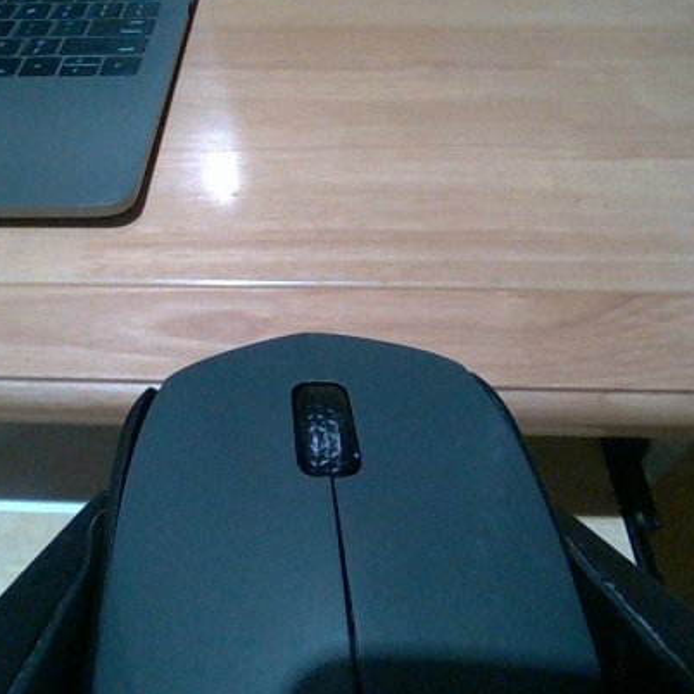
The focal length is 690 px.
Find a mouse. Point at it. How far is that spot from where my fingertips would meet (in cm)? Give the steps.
Where the fingertips would meet: at (309, 513), depth ≈ 10.0 cm
Mouse: at (337, 584), depth ≈ 7.4 cm
Ahead = object depth - fingertip depth = 7.4 - 10.0 = -2.6 cm
Right of the fingertips ≈ 0.1 cm
Down from the fingertips ≈ 0.2 cm
Straight-line distance = √(ahead² + right² + down²) = √((-2.6)² + 0.1² + 0.2²) = 2.6 cm
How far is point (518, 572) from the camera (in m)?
0.077
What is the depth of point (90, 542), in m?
0.085
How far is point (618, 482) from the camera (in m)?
0.256
